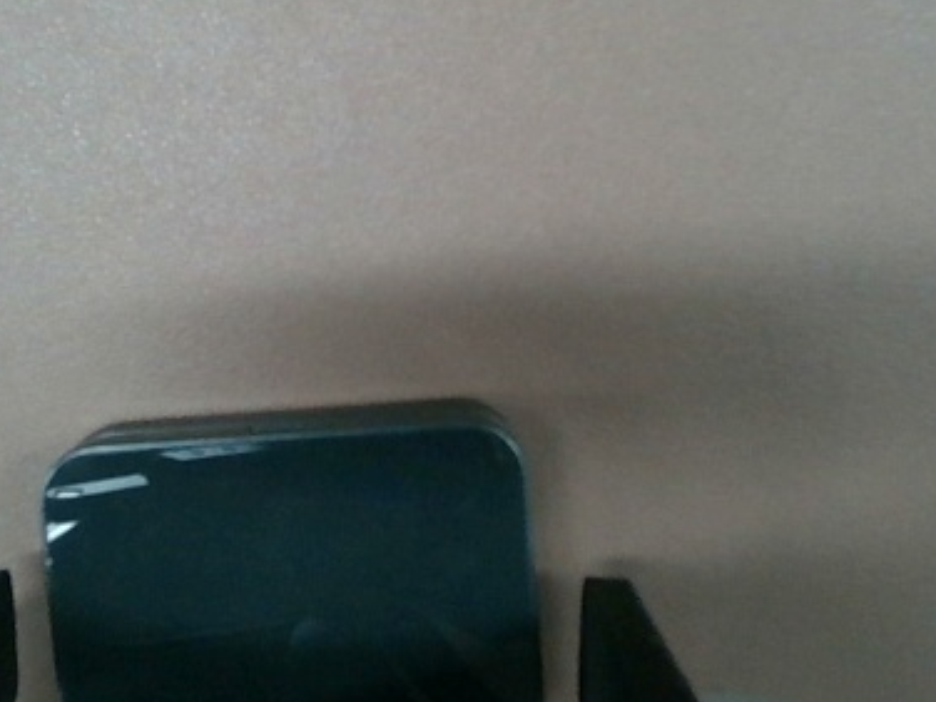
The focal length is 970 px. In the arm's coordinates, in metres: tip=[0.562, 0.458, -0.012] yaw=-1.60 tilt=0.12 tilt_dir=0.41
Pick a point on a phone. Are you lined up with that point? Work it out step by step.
Phone: pixel (287, 631)
Where the gripper would land: (306, 600)
Gap right in the picture ~ 0.000 m
Gap up in the picture ~ 0.004 m
Picture right, in the arm's axes = (cos(yaw), sin(yaw)) = (cos(-1.60), sin(-1.60)) = (-0.029, -1.000)
Picture up, in the arm's axes = (-sin(yaw), cos(yaw)) = (1.000, -0.029)
Move = gap right * picture right + gap up * picture up = 0.000 * (-0.029, -1.000) + 0.004 * (1.000, -0.029) = (0.004, 0.000) m
Goal = tip + move = (0.562, 0.458) + (0.004, 0.000) = (0.566, 0.458) m
Length of the move = sqrt(0.004**2 + 0.000**2) = 0.004 m
Lined up (within 0.02 m)? 0.004 < 0.02, so yes
